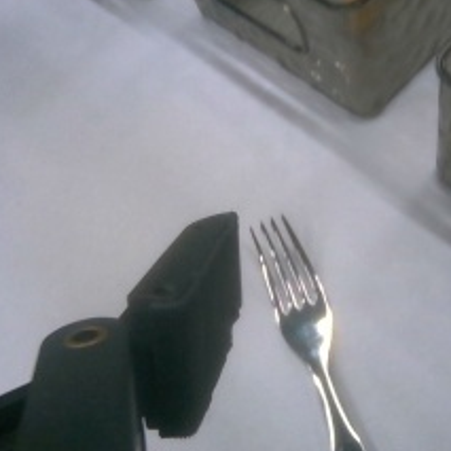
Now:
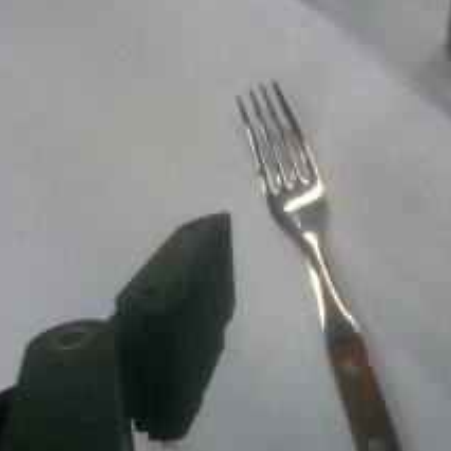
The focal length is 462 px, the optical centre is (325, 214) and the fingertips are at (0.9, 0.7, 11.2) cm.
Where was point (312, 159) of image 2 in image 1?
[320, 286]
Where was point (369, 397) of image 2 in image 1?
out of view
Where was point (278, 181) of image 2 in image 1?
[289, 306]
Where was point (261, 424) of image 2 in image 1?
out of view
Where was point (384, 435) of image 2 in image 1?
out of view
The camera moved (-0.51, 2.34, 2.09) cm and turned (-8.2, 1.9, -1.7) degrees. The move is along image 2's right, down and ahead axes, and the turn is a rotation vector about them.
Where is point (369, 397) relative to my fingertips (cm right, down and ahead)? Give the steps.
In image 1: out of view, so can't triangulate
Depth by eye ≈ 15.9 cm
Right of the camera = (x - centre x) * depth / focal length = (369 - 325) * 15.9 / 462 = 1.5 cm
Down from the camera = (y - centre y) * depth / focal length = (397 - 214) * 15.9 / 462 = 6.3 cm
From the fingertips = (right, down, depth) - fingertips = (1.5, 6.3, 15.9) - (0.9, 0.7, 11.2) = (0.6, 5.6, 4.7) cm
Would the fingertips close on that exact spot? no
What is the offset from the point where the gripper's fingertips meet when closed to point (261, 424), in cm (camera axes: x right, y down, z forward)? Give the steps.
In image 1: out of view, so can't triangulate
Depth by eye ≈ 16.9 cm
Right of the camera = (x - centre x) * depth / focal length = (261 - 325) * 16.9 / 462 = -2.3 cm
Down from the camera = (y - centre y) * depth / focal length = (424 - 214) * 16.9 / 462 = 7.7 cm
From the fingertips = (right, down, depth) - fingertips = (-2.3, 7.7, 16.9) - (0.9, 0.7, 11.2) = (-3.2, 7.0, 5.7) cm
Would the fingertips close on that exact spot? no
